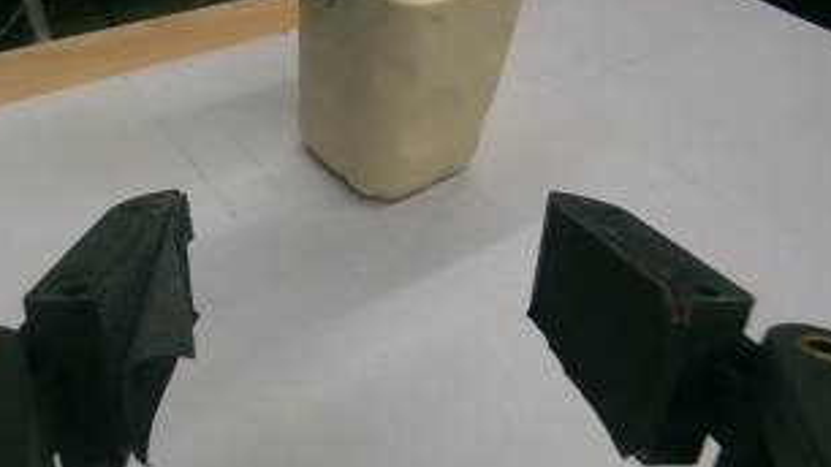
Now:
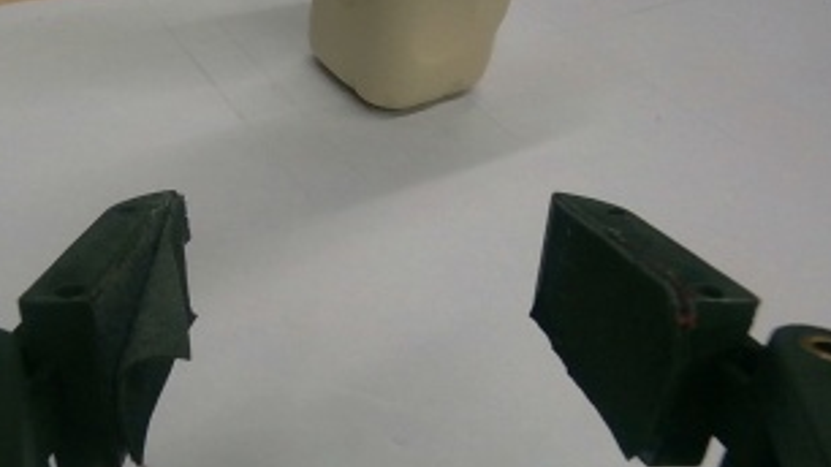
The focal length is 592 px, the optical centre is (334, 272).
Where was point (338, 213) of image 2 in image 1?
[334, 319]
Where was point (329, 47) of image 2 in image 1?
[320, 135]
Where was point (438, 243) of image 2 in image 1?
[436, 346]
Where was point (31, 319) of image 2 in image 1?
on the gripper
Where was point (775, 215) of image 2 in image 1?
[776, 288]
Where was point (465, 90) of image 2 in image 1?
[458, 170]
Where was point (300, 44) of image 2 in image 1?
[289, 129]
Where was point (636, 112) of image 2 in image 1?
[631, 180]
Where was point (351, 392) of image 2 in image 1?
out of view
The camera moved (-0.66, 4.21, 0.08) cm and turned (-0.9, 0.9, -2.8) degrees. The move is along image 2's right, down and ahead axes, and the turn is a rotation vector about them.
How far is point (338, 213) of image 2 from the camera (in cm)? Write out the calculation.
Same point in image 1: (334, 319)
Lens distortion: small
Without the rotation = (334, 319) rotated by (0.9, -0.9, 2.8) degrees = (323, 309)
Parallax in y = 309 - 213 = 96 px
Pixels from centre = 309 - 272 = 37 px
Depth = (focal length * move down - pixels from centre * move ahead) / parallax = (592 * 4.21 - 37 * 0.08) / 96 = (2492.32 - 2.96) / 96 = 2489.36 / 96 = 25.9 cm
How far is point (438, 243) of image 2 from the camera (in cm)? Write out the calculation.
Same point in image 1: (436, 346)
Lens distortion: small
Without the rotation = (436, 346) rotated by (0.9, -0.9, 2.8) degrees = (423, 341)
Parallax in y = 341 - 243 = 98 px
Pixels from centre = 341 - 272 = 69 px
Depth = (focal length * move down - pixels from centre * move ahead) / parallax = (592 * 4.21 - 69 * 0.08) / 98 = (2492.32 - 5.52) / 98 = 2486.8 / 98 = 25.4 cm
